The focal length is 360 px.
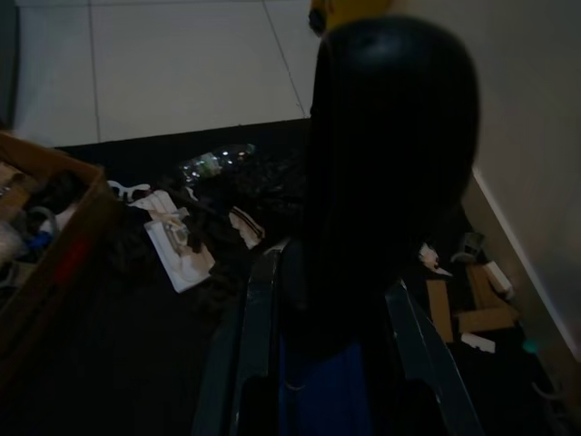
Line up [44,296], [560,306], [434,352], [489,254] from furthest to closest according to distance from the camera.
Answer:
[489,254] → [560,306] → [44,296] → [434,352]

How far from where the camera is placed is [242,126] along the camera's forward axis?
0.837m

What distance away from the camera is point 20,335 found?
50.6 cm

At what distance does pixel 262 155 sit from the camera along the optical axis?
0.761m

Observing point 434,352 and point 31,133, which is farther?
point 31,133

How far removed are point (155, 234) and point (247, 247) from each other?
0.175 m

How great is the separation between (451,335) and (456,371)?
27.95 inches

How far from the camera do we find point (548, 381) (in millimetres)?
694

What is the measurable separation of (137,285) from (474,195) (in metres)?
0.732

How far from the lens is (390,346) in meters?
0.069

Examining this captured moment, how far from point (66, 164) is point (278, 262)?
2.090 feet

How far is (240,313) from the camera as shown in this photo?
0.243 feet

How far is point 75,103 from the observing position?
32.10 inches

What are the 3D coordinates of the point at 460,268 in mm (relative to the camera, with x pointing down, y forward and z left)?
(107, 767, -360)

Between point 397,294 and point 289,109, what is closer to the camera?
point 397,294

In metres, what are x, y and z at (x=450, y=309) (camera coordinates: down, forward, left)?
(0.182, 0.719, -0.318)

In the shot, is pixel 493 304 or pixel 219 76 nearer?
pixel 493 304

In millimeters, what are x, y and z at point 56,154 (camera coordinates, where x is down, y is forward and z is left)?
(-104, 580, 383)

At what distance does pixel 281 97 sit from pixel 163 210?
1.373 ft

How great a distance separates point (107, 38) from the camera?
901mm

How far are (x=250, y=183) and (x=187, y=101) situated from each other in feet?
1.074

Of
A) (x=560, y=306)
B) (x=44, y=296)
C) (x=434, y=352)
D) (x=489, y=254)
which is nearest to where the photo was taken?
(x=434, y=352)

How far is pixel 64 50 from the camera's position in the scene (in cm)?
86.9
